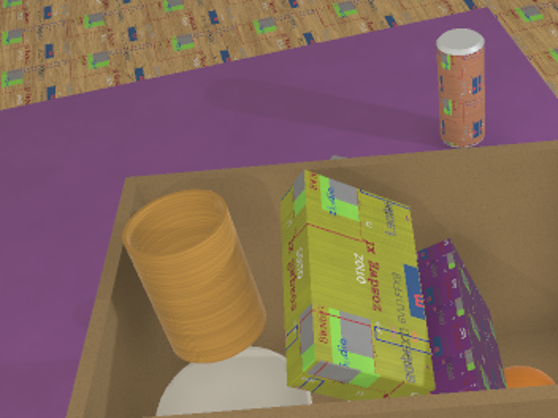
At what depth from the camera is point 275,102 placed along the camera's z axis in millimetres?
1269

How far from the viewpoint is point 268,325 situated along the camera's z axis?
908 millimetres

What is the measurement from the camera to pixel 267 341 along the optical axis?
36.30 inches

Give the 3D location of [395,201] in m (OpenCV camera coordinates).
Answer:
(0.093, -0.006, 0.776)

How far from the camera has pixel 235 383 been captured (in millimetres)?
766

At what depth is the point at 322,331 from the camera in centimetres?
65.3

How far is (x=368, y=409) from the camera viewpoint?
596mm

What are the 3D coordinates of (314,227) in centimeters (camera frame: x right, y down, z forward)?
(2.6, 1.3, 71.2)

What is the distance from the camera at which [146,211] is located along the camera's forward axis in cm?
74.8

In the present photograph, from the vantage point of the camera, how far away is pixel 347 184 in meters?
0.797

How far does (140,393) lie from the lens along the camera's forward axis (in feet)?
2.488
